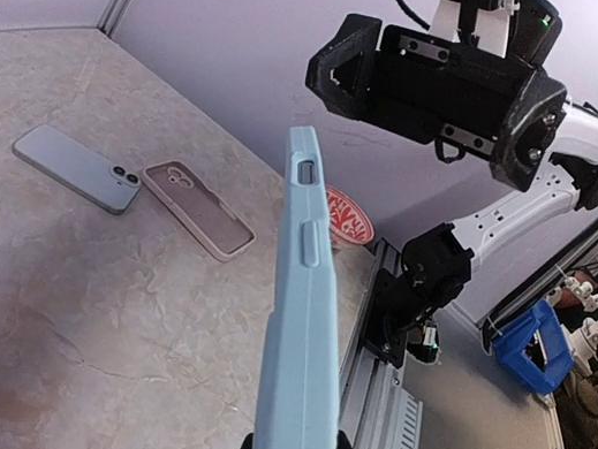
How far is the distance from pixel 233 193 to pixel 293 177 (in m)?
0.446

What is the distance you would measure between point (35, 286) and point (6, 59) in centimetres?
39.1

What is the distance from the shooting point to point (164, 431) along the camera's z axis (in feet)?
0.858

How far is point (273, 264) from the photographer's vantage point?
49.7 cm

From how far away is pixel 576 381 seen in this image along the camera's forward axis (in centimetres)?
219.3

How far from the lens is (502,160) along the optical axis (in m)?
0.167

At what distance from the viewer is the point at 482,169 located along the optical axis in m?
0.664

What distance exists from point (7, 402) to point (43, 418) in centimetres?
2.7

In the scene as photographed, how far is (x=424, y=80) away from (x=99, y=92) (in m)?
0.486

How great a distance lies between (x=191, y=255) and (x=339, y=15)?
0.488 metres

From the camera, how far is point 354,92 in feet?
0.770

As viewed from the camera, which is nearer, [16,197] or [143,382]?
[143,382]

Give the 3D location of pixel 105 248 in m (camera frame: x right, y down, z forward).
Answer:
(-0.180, 0.021, 0.351)

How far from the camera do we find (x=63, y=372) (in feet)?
0.800

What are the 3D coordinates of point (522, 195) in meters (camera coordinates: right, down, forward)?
(0.304, -0.043, 0.499)

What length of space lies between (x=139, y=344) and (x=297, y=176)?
0.249 metres

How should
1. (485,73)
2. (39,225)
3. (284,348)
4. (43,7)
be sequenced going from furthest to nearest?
(43,7) > (39,225) > (485,73) > (284,348)

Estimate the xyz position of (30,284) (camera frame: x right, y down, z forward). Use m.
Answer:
(-0.213, 0.046, 0.272)

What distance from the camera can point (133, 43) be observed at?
76.6 centimetres

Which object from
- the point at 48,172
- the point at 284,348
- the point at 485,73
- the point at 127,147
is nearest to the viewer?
the point at 284,348

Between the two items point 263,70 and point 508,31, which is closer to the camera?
point 508,31

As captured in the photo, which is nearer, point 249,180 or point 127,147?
point 127,147

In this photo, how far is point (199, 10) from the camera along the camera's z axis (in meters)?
0.704
